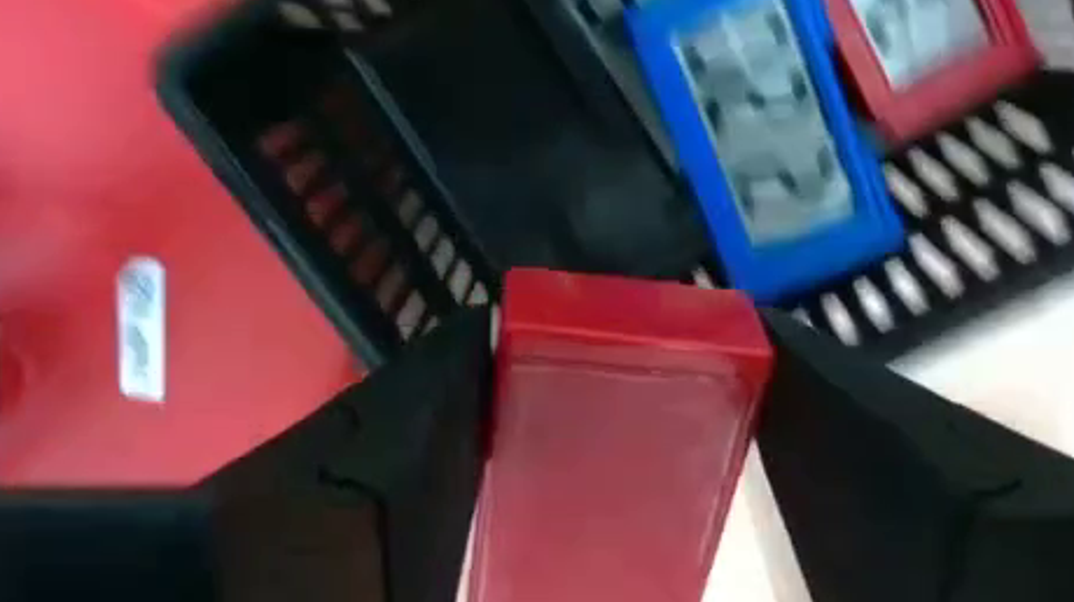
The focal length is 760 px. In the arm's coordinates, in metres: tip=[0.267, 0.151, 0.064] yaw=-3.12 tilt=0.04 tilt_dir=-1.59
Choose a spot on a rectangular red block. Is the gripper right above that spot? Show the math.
Rectangular red block: at (624, 439)
Spot straight below the gripper: (621, 336)
Offset right in the picture ~ -0.002 m
Offset up in the picture ~ -0.004 m
Picture right, in the arm's axes = (cos(yaw), sin(yaw)) = (cos(-3.12), sin(-3.12)) = (-1.000, -0.022)
Picture up, in the arm's axes = (-sin(yaw), cos(yaw)) = (0.022, -1.000)
Move = offset right * picture right + offset up * picture up = -0.002 * (-1.000, -0.022) + (-0.004) * (0.022, -1.000) = (0.002, 0.004) m
Target = tip + move = (0.267, 0.151) + (0.002, 0.004) = (0.269, 0.155) m
Length of the move = sqrt(0.002**2 + 0.004**2) = 0.004 m
Lined up (within 0.02 m)? 0.004 < 0.02, so yes
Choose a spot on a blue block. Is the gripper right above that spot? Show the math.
Blue block: at (759, 113)
Spot straight below the gripper: (621, 336)
Offset right in the picture ~ 0.030 m
Offset up in the picture ~ 0.023 m
Picture right, in the arm's axes = (cos(yaw), sin(yaw)) = (cos(-3.12), sin(-3.12)) = (-1.000, -0.022)
Picture up, in the arm's axes = (-sin(yaw), cos(yaw)) = (0.022, -1.000)
Move = offset right * picture right + offset up * picture up = 0.030 * (-1.000, -0.022) + 0.023 * (0.022, -1.000) = (-0.029, -0.024) m
Target = tip + move = (0.267, 0.151) + (-0.029, -0.024) = (0.238, 0.127) m
Length of the move = sqrt((-0.029)**2 + (-0.024)**2) = 0.038 m
Lined up (within 0.02 m)? 0.038 >= 0.02, so no
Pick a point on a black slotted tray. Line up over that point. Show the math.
Black slotted tray: at (363, 89)
Spot straight below the gripper: (621, 336)
Offset right in the picture ~ -0.051 m
Offset up in the picture ~ 0.024 m
Picture right, in the arm's axes = (cos(yaw), sin(yaw)) = (cos(-3.12), sin(-3.12)) = (-1.000, -0.022)
Picture up, in the arm's axes = (-sin(yaw), cos(yaw)) = (0.022, -1.000)
Move = offset right * picture right + offset up * picture up = -0.051 * (-1.000, -0.022) + 0.024 * (0.022, -1.000) = (0.052, -0.023) m
Target = tip + move = (0.267, 0.151) + (0.052, -0.023) = (0.319, 0.128) m
Length of the move = sqrt(0.052**2 + (-0.023)**2) = 0.057 m
Lined up before the move (within 0.02 m)? 0.057 >= 0.02, so no
